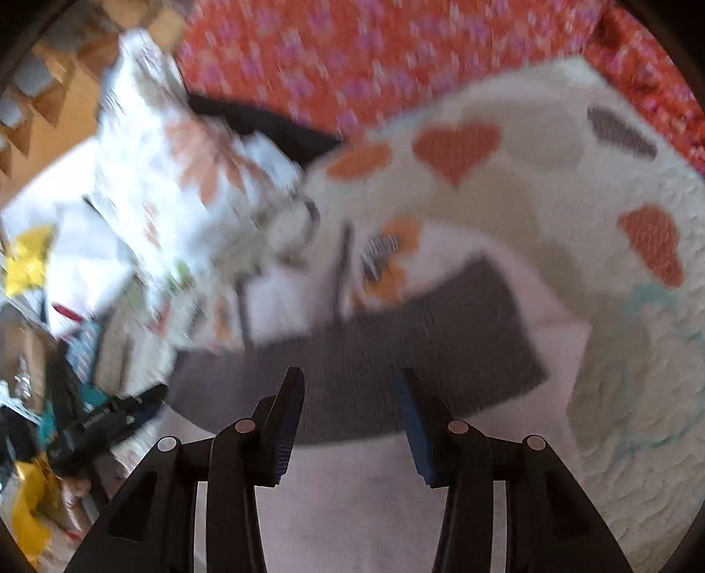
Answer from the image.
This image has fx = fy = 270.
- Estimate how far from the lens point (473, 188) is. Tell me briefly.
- I'd say 6.2 inches.
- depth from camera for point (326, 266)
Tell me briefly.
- It's about 7.4 inches away.
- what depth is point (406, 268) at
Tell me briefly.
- 6.0 inches or so.
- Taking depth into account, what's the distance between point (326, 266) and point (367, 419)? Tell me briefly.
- Somewhere around 4.3 inches.
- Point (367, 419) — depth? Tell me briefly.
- It's roughly 4.7 inches from the lens.
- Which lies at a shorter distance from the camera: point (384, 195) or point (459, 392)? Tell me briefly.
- Should be point (459, 392).
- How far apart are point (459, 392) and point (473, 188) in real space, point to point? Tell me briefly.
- Approximately 5.2 inches.
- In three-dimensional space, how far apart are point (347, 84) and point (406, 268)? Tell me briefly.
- About 10.8 inches.
